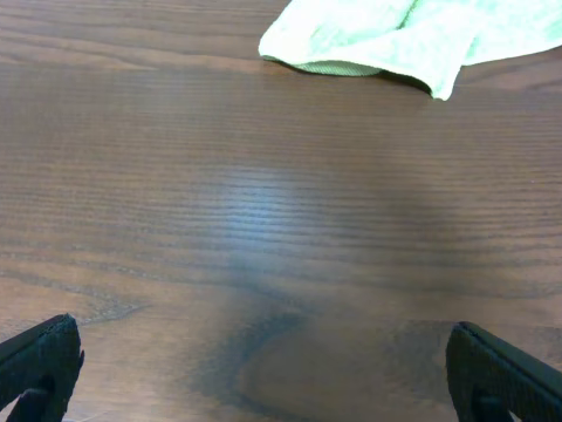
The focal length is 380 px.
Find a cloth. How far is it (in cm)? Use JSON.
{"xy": [416, 39], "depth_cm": 26.2}
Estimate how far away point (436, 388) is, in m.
0.176
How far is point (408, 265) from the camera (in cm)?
20.8
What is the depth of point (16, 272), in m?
0.201
